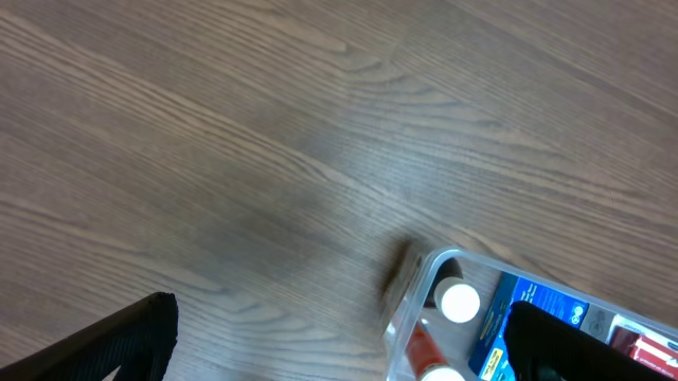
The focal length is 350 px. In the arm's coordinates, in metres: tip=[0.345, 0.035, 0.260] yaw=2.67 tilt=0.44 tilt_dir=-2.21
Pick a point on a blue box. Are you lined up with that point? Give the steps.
Blue box: pixel (516, 289)
Where the gripper would land: (319, 216)
Error right in the picture ≈ 0.199 m
Error up in the picture ≈ -0.070 m
Picture right, in the arm's axes = (cos(yaw), sin(yaw)) = (cos(2.67), sin(2.67)) = (-0.891, 0.454)
Picture up, in the arm's axes = (-sin(yaw), cos(yaw)) = (-0.454, -0.891)
Move = error right × picture right + error up × picture up = 0.199 × (-0.891, 0.454) + (-0.070) × (-0.454, -0.891) = (-0.146, 0.153) m
New position = tip + move = (0.345, 0.035) + (-0.146, 0.153) = (0.199, 0.188) m
Distance to move = √((-0.146)² + 0.153²) = 0.211 m
Lined up (within 0.02 m)? 0.211 ≥ 0.02, so no
